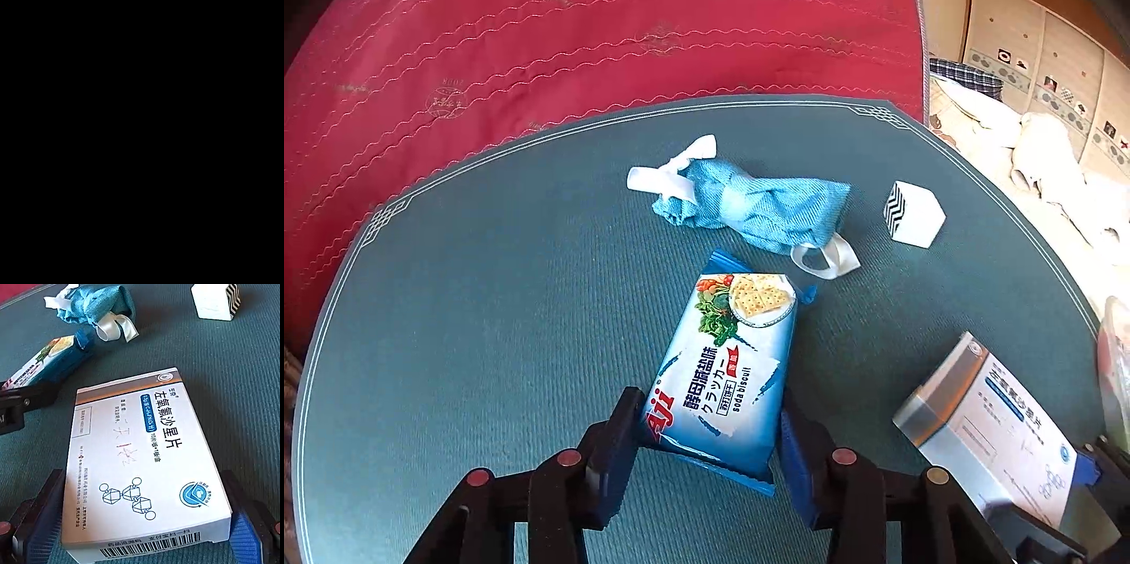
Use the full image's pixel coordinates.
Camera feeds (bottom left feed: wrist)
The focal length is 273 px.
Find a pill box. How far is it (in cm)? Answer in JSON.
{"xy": [145, 456], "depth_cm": 11.2}
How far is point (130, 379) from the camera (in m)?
0.160
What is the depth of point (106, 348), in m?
0.241
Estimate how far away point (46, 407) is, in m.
0.213
